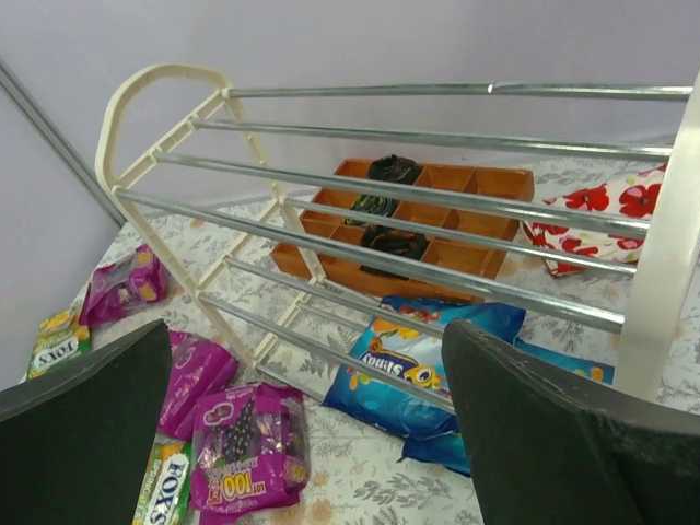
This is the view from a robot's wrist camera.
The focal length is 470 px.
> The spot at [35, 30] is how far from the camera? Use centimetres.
81
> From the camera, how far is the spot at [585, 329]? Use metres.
0.59
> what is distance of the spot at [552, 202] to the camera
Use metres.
0.72
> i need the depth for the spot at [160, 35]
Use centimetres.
79
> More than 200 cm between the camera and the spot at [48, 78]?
nope
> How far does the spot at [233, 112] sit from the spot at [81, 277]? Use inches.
29
